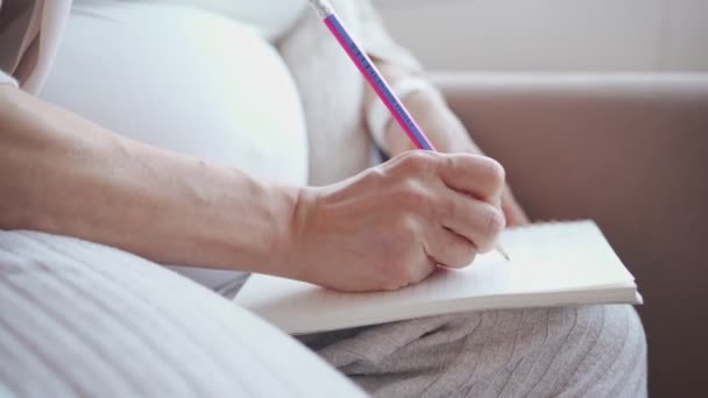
the notebook at (468, 288) longest dimension:
200 mm.
measured depth of the notebook at (468, 288):
534 mm.
